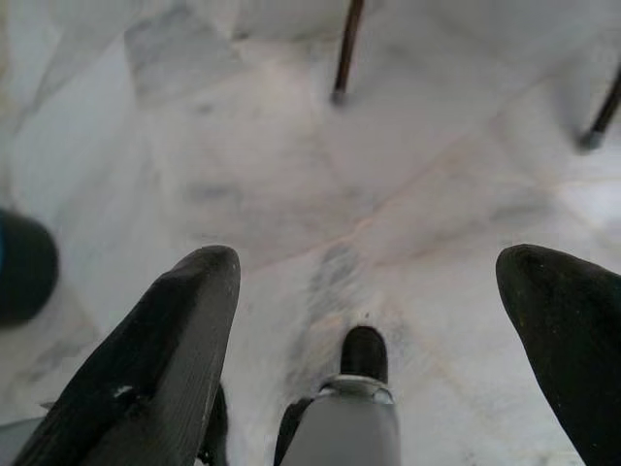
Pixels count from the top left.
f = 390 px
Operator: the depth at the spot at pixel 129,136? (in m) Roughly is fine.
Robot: 0.84 meters
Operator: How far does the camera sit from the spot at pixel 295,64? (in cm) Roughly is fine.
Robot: 80 centimeters
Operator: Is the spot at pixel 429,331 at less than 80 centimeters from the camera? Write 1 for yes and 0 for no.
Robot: 1
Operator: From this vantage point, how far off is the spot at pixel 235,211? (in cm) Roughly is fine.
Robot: 71 centimeters
